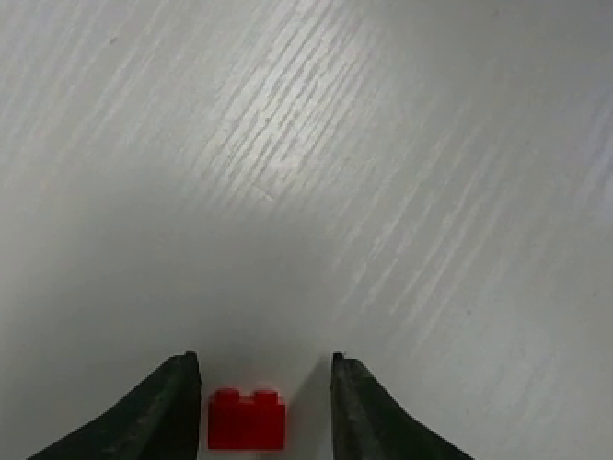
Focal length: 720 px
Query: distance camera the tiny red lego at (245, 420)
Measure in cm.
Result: It's 14.1 centimetres away.
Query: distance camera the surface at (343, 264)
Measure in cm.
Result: It's 14.8 centimetres away.
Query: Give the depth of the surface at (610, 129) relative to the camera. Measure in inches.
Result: The camera is 6.1 inches from the surface at (610, 129).
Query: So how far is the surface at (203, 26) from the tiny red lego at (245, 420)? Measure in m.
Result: ~0.078 metres
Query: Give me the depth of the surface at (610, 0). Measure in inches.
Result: 6.1 inches from the camera.
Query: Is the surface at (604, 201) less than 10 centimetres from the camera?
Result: No
